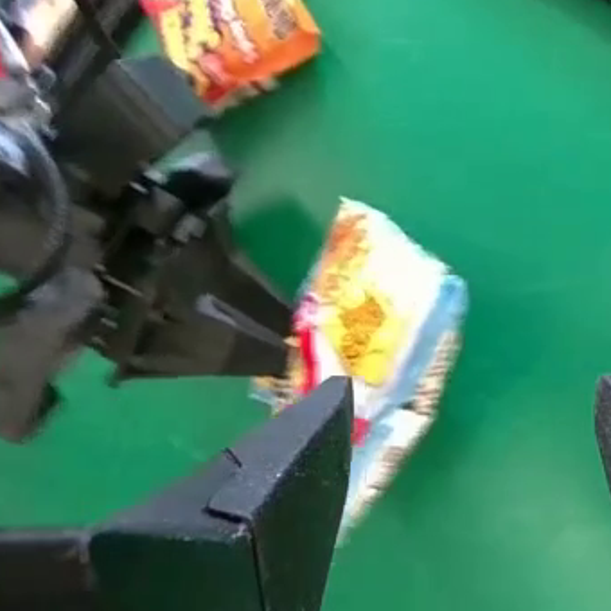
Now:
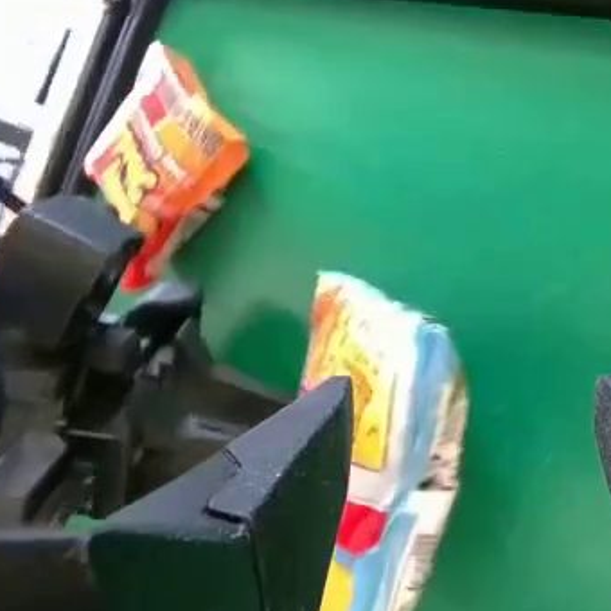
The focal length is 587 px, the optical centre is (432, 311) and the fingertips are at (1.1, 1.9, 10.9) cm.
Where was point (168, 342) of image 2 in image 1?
[200, 214]
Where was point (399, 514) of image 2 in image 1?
[381, 425]
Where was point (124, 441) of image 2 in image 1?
[149, 301]
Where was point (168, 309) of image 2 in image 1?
[206, 183]
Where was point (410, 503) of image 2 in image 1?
[393, 418]
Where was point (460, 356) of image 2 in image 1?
[466, 309]
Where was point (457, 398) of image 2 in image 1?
[452, 341]
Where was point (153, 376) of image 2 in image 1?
[180, 242]
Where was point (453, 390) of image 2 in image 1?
[451, 335]
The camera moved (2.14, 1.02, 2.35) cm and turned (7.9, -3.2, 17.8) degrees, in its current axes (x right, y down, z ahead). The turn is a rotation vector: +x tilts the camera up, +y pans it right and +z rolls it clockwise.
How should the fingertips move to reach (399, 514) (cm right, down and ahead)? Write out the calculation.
Match in image 1: (381, 425)
Lens distortion: small
Corrected for the turn = (381, 425) rotated by (-7.9, 3.2, -17.8) degrees = (464, 516)
Shift in x = 464 - 399 = 65 px
Pixels from centre = 464 - 432 = 32 px
Depth = (focal length * move right - pixels from centre * move ahead) / shift = (587 * 2.14 - 32 * 2.35) / 65 = (1256.18 - 75.2) / 65 = 1180.98 / 65 = 18.2 cm
Right of the camera = (x - centre x) * depth / focal length = (399 - 432) * 18.2 / 587 = -1.0 cm
Down from the camera = (y - centre y) * depth / focal length = (514 - 311) * 18.2 / 587 = 6.3 cm
From the fingertips = (right, down, depth) - fingertips = (-1.0, 6.3, 18.2) - (1.1, 1.9, 10.9) = (-2.1, 4.4, 7.3) cm
Between the fingers? no
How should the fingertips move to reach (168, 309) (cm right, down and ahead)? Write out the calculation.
Match in image 1: (206, 183)
Lens distortion: small
Corrected for the turn = (206, 183) rotated by (-7.9, 3.2, -17.8) degrees = (230, 334)
Shift in x = 230 - 168 = 62 px
Pixels from centre = 230 - 432 = -202 px
Depth = (focal length * move right - pixels from centre * move ahead) / shift = (587 * 2.14 - (-202) * 2.35) / 62 = (1256.18 - (-474.7)) / 62 = 1730.88 / 62 = 27.9 cm
Right of the camera = (x - centre x) * depth / focal length = (168 - 432) * 27.9 / 587 = -12.5 cm
Down from the camera = (y - centre y) * depth / focal length = (309 - 311) * 27.9 / 587 = -0.1 cm
From the fingertips = (right, down, depth) - fingertips = (-12.5, -0.1, 27.9) - (1.1, 1.9, 10.9) = (-13.6, -2.0, 17.0) cm
Between the fingers? no
